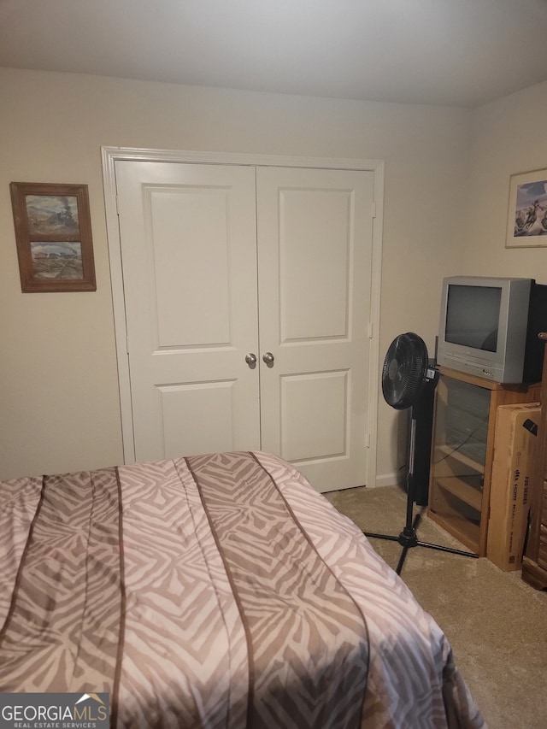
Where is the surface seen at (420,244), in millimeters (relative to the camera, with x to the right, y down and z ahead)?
(968, -786, 3332)

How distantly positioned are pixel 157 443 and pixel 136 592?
174cm

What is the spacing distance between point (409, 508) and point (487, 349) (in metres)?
0.94

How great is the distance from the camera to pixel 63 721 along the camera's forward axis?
1.10 metres

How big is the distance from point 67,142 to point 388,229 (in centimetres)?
192

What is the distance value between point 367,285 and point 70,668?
2679 millimetres

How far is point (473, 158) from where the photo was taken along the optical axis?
10.9 ft

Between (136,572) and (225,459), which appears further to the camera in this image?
(225,459)

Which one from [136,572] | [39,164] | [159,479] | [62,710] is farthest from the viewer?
[39,164]

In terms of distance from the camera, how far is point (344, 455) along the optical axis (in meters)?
3.49

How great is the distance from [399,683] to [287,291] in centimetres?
227

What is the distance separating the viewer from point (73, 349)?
111 inches

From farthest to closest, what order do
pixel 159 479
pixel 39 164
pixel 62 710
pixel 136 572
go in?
pixel 39 164 → pixel 159 479 → pixel 136 572 → pixel 62 710

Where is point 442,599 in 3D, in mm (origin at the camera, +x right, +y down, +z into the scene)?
(790, 1100, 2375)

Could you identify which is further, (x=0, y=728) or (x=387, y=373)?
(x=387, y=373)

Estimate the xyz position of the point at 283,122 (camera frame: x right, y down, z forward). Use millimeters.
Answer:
(57, -1395, 2926)

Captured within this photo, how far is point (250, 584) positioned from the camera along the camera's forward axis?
4.56 ft

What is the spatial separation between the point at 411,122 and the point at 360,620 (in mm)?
2935

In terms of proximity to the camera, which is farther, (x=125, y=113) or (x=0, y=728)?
(x=125, y=113)

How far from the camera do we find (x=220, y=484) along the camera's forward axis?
199 centimetres

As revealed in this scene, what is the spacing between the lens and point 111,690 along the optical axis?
108 cm

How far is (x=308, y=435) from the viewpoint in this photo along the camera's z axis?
337 centimetres

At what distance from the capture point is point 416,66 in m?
2.49
